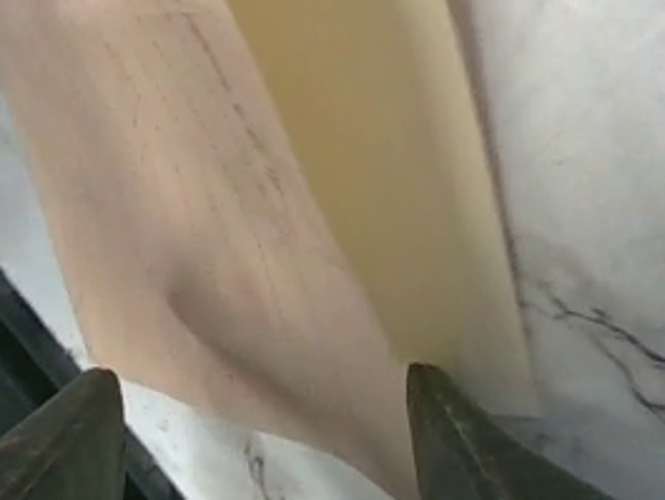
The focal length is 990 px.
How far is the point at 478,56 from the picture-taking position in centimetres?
12.7

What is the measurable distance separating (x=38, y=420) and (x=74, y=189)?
0.266 feet

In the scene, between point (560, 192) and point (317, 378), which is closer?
point (560, 192)

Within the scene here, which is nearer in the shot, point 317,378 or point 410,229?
point 410,229

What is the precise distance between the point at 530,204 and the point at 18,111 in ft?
0.37

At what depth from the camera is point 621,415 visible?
13.3 cm

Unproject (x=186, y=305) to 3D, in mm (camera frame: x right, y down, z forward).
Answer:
(-27, 10, 179)

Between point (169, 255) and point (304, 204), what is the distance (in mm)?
37

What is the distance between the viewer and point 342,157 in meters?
0.14

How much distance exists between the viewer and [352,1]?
0.13 metres

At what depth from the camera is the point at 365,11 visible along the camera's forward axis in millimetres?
133

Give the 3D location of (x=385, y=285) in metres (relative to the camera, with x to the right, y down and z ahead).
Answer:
(0.008, 0.005, 0.147)

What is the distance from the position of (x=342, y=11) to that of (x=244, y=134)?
2.8 centimetres

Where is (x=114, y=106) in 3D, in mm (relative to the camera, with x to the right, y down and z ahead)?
(-38, -25, 171)

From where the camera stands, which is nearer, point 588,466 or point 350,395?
point 588,466

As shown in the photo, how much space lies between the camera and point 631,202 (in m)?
0.12

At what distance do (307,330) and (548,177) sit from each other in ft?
0.17

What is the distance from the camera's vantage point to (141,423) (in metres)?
0.21

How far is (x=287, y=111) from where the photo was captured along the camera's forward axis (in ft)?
0.48

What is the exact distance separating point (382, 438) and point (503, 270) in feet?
0.13

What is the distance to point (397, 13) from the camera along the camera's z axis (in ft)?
0.43
